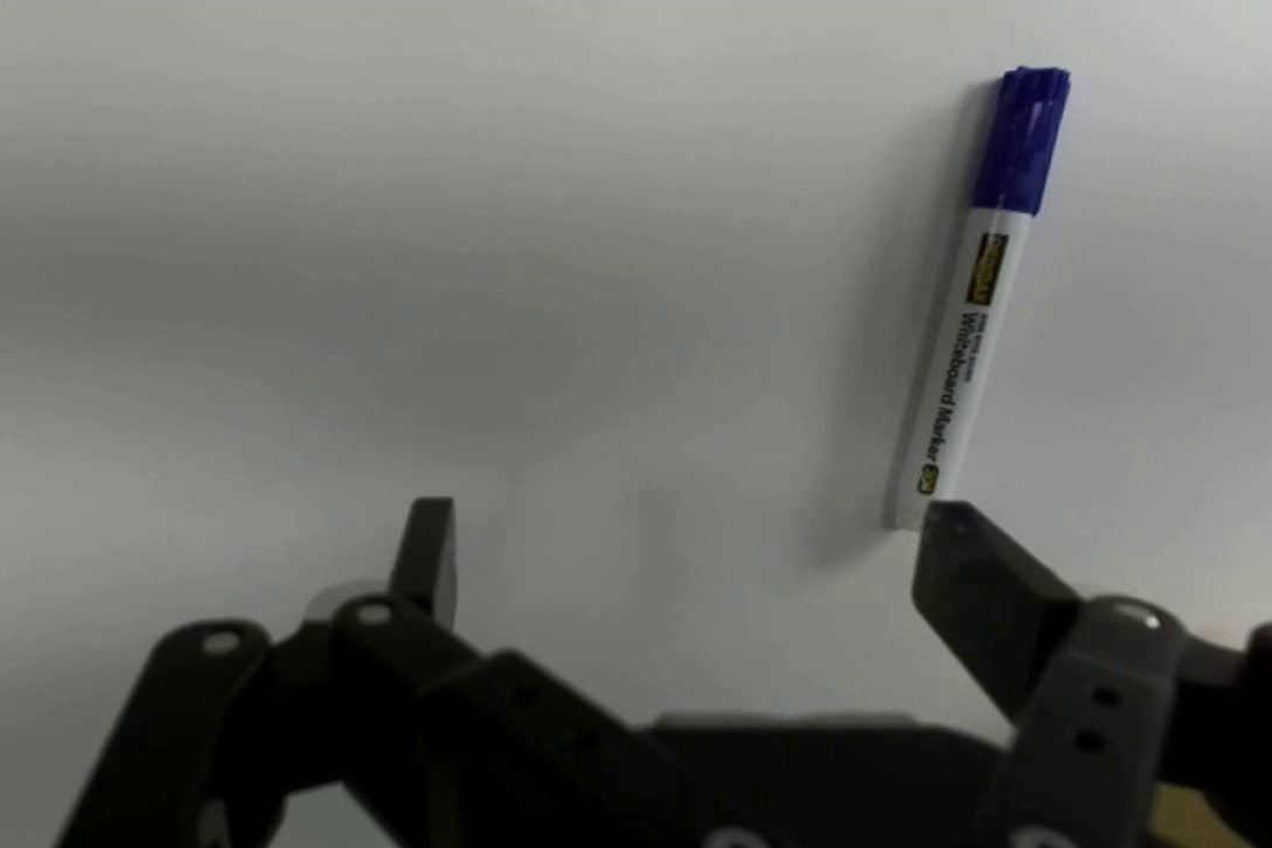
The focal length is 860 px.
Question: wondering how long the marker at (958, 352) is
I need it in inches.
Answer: Looks like 5.1 inches.

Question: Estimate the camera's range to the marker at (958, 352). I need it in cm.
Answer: Roughly 24.3 centimetres from the viewpoint.

